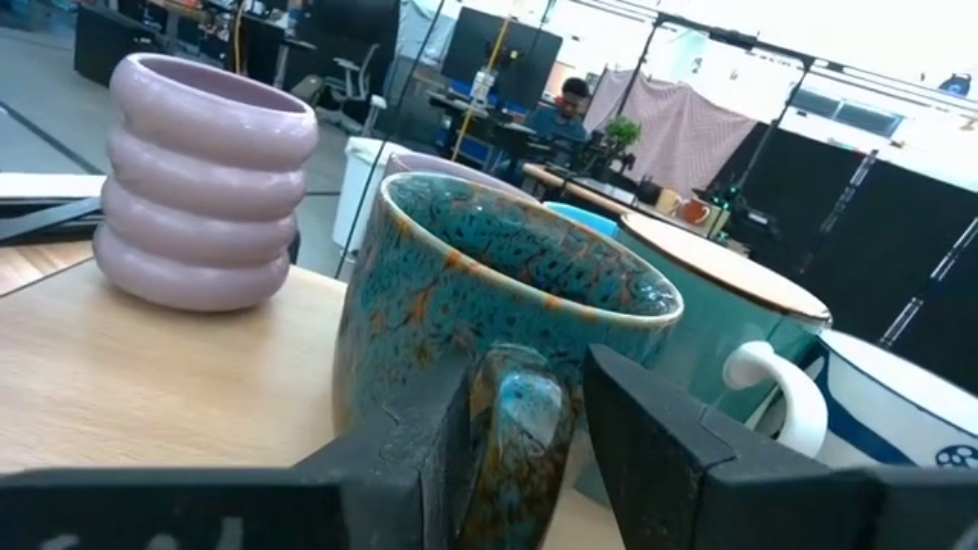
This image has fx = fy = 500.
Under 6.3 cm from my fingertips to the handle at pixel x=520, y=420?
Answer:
yep
